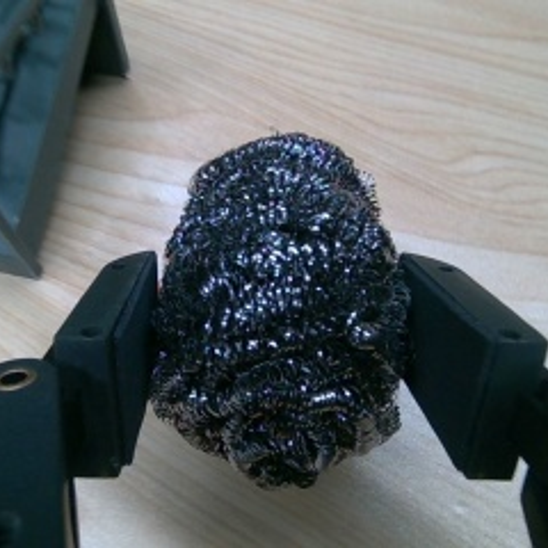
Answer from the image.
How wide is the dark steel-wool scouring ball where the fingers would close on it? Roughly 4.2 centimetres.
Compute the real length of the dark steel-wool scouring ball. Roughly 6.1 centimetres.
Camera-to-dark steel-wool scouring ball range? Roughly 7.5 centimetres.
